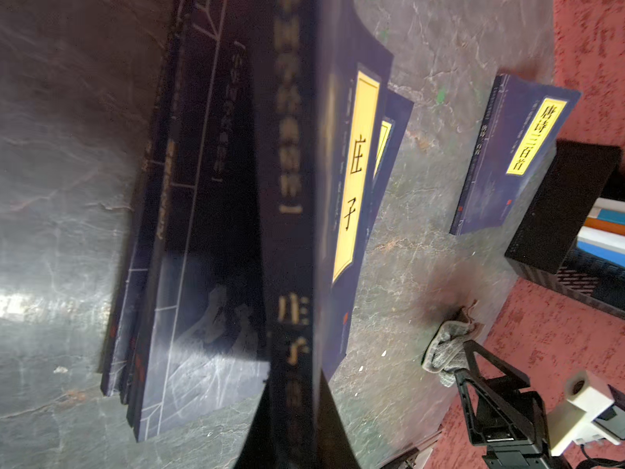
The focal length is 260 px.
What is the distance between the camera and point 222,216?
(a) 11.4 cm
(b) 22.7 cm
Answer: a
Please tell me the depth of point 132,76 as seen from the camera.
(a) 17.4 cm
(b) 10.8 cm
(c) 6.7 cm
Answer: b
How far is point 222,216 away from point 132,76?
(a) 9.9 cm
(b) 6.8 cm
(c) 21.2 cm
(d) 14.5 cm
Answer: b
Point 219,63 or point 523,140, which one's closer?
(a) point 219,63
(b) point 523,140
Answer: a
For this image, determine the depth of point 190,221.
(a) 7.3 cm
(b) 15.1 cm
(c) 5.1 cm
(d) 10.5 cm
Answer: d
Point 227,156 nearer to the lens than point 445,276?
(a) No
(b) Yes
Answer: b
